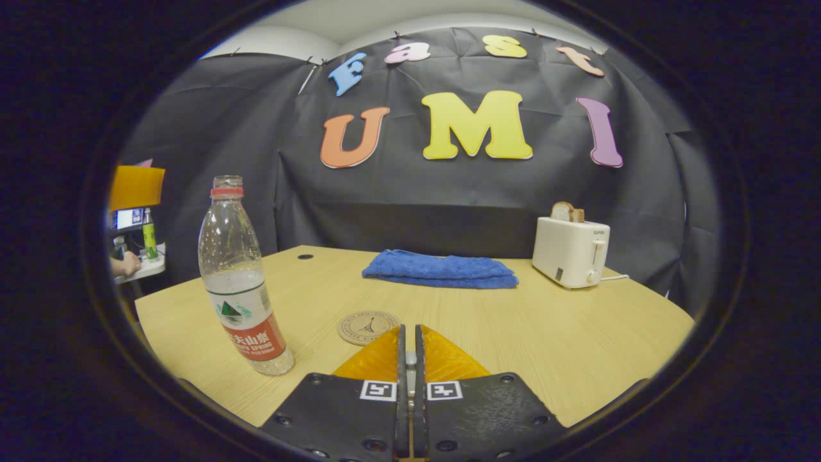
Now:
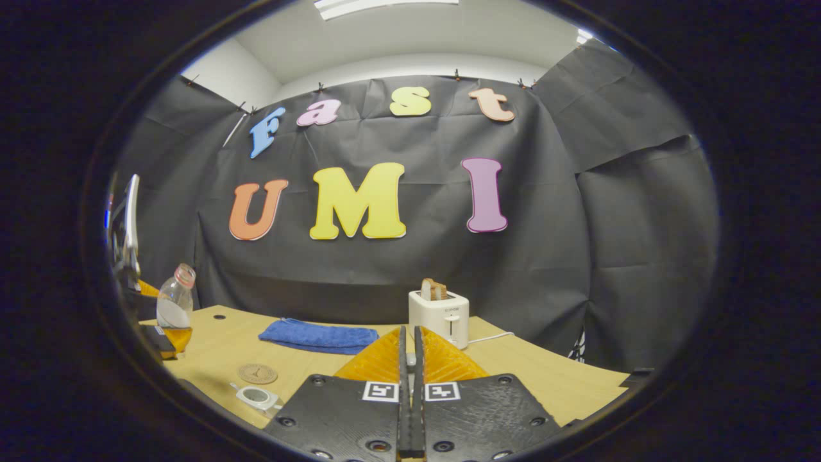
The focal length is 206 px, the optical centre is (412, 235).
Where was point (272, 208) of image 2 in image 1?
[374, 133]
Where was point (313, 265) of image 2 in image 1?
[430, 188]
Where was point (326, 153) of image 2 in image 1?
[430, 81]
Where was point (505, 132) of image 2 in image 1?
[601, 84]
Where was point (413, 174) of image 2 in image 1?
[530, 103]
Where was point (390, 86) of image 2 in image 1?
[476, 33]
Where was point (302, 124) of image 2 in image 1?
[392, 61]
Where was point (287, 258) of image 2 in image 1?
[397, 182]
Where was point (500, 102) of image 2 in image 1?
[586, 60]
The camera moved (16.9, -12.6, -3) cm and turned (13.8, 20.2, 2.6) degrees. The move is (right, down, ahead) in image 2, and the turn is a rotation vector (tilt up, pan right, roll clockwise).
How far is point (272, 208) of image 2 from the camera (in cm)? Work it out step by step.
In image 1: (374, 133)
Lens distortion: too large to triangulate
Depth by eye ~ 67.8 cm
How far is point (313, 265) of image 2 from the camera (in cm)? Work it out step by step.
In image 1: (430, 188)
Lens distortion: too large to triangulate
Depth by eye ~ 64.0 cm
